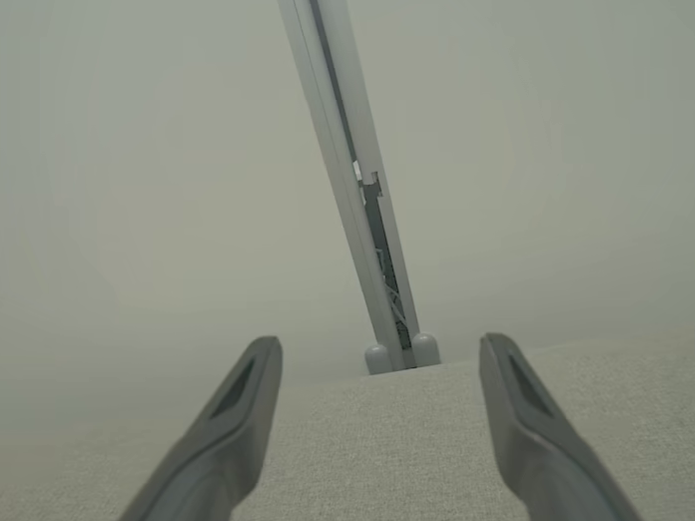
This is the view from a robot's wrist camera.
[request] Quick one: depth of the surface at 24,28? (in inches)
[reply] 25.6 inches
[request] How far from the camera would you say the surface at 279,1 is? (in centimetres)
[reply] 61.4 centimetres
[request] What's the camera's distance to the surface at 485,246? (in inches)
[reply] 27.5 inches
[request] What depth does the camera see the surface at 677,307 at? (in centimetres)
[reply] 69.3 centimetres
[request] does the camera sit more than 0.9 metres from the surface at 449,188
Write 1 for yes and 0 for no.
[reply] 0
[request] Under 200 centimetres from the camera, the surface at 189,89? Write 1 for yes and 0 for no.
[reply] 1
